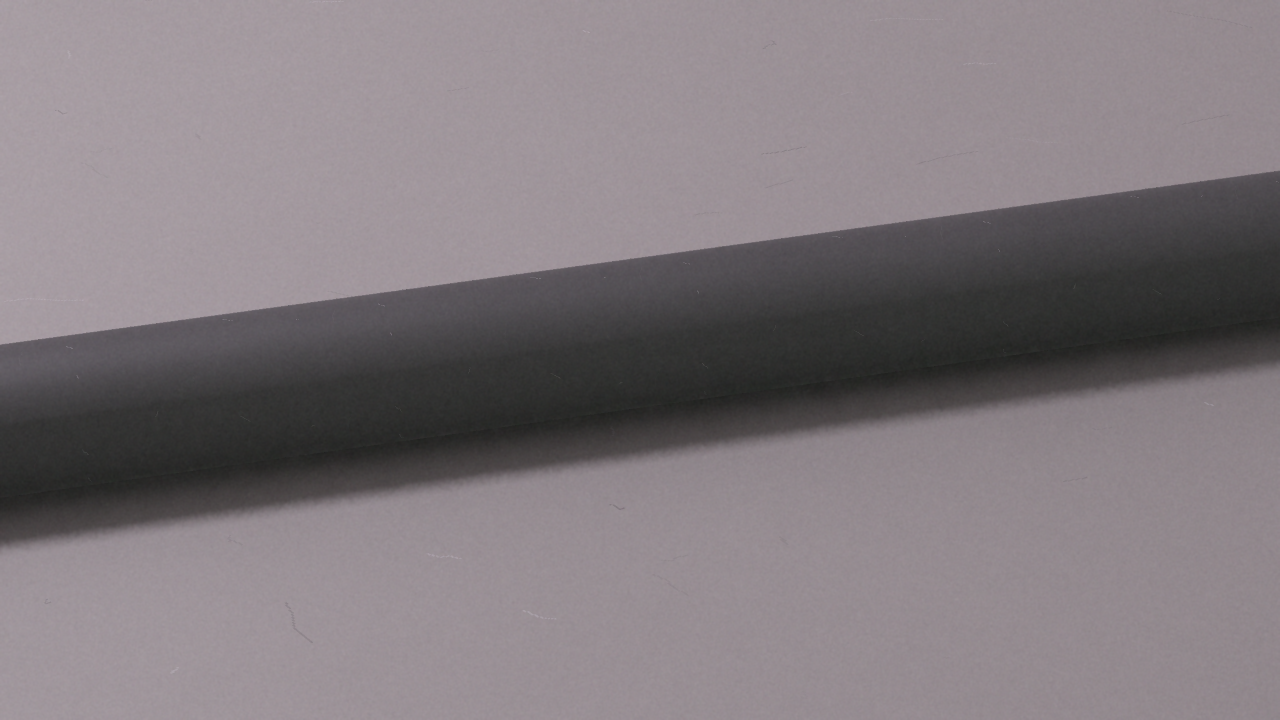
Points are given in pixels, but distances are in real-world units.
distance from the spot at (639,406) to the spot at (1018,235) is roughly 3 inches
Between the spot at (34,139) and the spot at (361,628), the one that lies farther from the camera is the spot at (34,139).
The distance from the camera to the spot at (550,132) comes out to 39 inches.
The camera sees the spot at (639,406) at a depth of 35 inches.
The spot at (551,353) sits 35 inches from the camera.
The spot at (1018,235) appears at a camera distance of 35 inches.
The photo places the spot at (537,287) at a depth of 35 inches.
